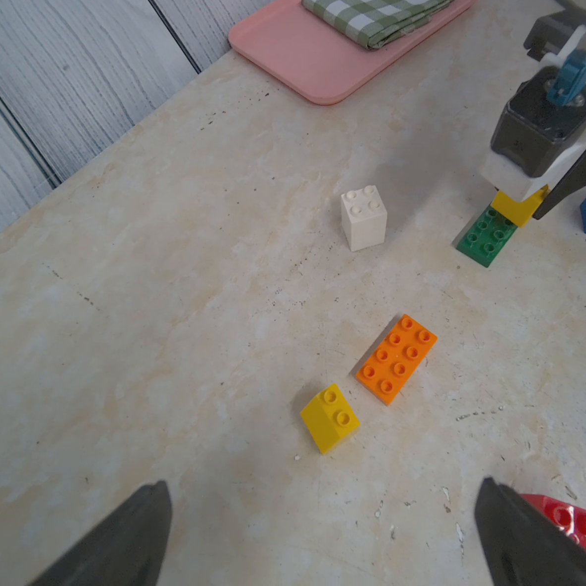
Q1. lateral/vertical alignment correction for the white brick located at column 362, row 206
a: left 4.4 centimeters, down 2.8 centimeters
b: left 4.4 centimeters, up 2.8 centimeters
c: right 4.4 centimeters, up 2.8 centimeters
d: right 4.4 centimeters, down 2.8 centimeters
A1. c

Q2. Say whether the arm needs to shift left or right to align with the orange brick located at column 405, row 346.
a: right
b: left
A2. a

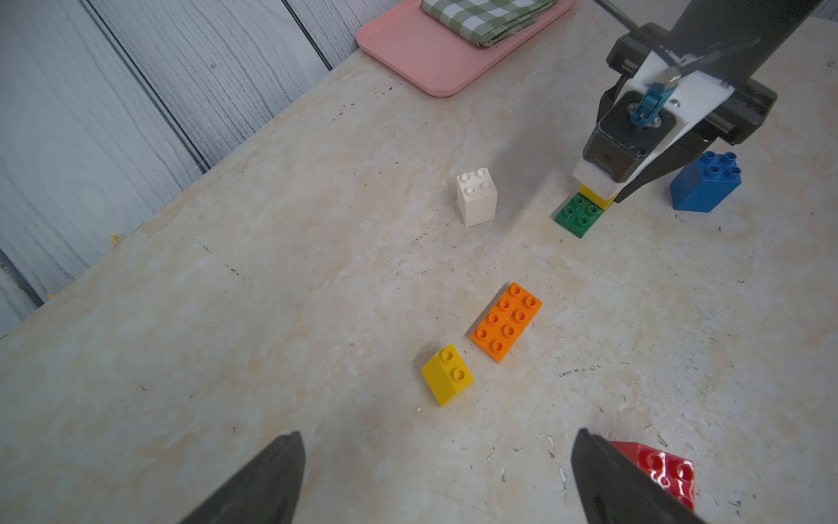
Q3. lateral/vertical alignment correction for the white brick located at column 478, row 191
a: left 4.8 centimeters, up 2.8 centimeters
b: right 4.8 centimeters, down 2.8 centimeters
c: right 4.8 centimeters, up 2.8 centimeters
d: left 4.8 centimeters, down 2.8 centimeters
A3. c

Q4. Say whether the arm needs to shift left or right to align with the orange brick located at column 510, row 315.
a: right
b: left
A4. a

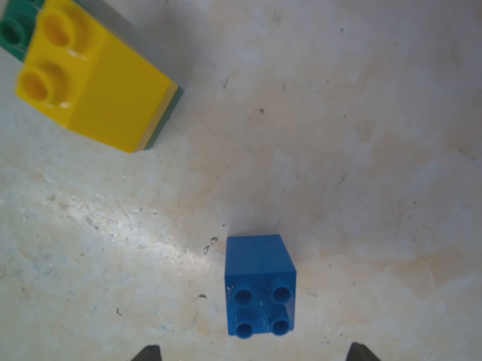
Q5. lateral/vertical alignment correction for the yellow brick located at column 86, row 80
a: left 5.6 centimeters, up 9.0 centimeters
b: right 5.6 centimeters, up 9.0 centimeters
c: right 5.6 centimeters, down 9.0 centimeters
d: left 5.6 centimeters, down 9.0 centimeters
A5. a

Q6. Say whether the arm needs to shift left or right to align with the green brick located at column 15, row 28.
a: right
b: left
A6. b

